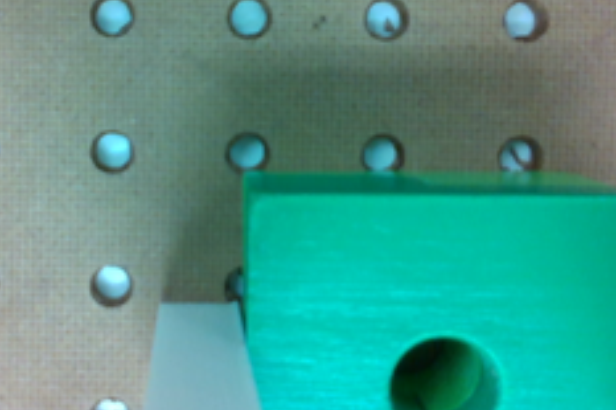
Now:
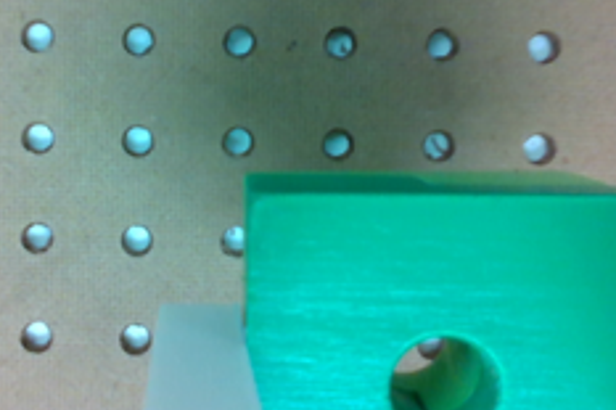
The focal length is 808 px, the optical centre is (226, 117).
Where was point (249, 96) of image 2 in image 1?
[263, 91]
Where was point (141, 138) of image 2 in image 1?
[116, 148]
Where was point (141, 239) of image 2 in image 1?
[117, 282]
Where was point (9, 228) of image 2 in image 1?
out of view
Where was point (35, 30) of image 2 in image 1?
out of view
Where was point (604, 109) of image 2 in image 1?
out of view
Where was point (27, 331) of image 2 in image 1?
out of view
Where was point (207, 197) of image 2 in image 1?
[206, 226]
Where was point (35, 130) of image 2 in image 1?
out of view
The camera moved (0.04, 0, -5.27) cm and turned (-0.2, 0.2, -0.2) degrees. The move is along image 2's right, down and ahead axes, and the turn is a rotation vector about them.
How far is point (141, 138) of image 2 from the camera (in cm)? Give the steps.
Match in image 1: (116, 148)
Lens distortion: small
Without the rotation = (116, 148) rotated by (0.2, -0.2, 0.2) degrees = (113, 145)
Parallax in x = 113 - 141 = -28 px
Pixels from centre = 113 - 226 = -113 px
Depth = (focal length × move right - pixels from centre × move ahead) / parallax = (808 × 0.04 - (-113) × (-5.27)) / (-28) = (32.32 - 595.51) / (-28) = -563.19 / (-28) = 20.1 cm
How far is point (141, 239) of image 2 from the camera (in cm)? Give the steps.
Match in image 1: (117, 282)
Lens distortion: small
Without the rotation = (117, 282) rotated by (0.2, -0.2, 0.2) degrees = (114, 279)
Parallax in y = 279 - 239 = 40 px
Pixels from centre = 279 - 117 = 162 px
Depth = (focal length × move down - pixels from centre × move ahead) / parallax = (808 × 0 - 162 × (-5.27)) / 40 = (0 - (-853.74)) / 40 = 853.74 / 40 = 21.3 cm
